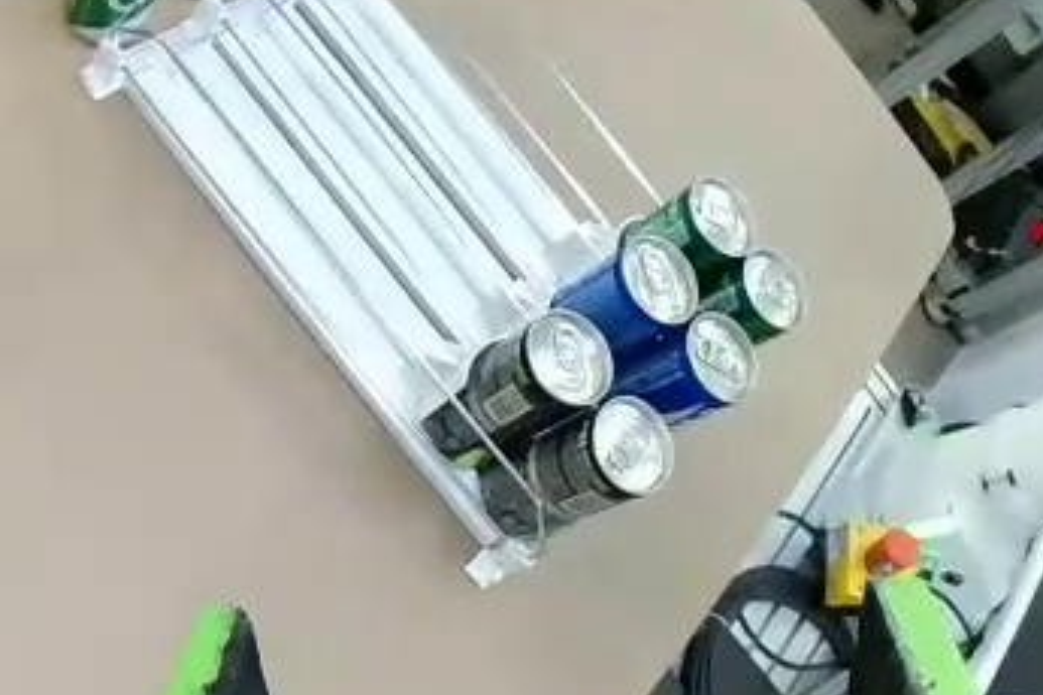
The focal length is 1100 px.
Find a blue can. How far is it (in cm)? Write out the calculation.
Pixel: (699, 373)
Edges: (667, 343), (713, 410)
Size in pixels = √((713 - 667)² + (410 - 343)²) = 81 px
Actual size ≈ 4.4 cm
Distance from the camera = focal length × actual size / size in pixels = 1100 × 4.4 / 81 = 59.8 cm
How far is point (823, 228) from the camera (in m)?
0.923
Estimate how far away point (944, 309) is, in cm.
253.8
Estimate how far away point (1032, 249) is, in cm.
243.1
